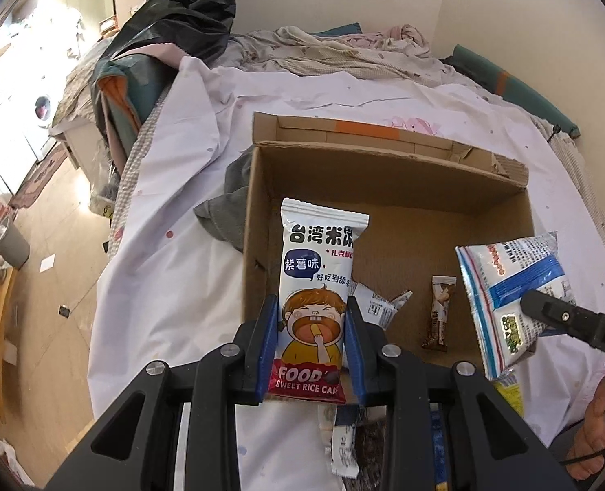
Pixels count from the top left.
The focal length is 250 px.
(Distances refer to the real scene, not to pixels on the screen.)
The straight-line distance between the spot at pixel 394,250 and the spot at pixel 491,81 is 52.4 inches.
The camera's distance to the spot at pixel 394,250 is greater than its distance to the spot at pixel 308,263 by 6.1 inches.
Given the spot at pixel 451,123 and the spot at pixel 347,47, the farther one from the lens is the spot at pixel 347,47.
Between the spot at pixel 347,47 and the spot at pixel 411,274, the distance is 36.5 inches.
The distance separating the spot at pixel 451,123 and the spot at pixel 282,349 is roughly 26.2 inches.
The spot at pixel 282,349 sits 4.0 inches from the camera.
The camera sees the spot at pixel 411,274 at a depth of 10.4 inches.
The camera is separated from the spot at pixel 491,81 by 31.5 inches.
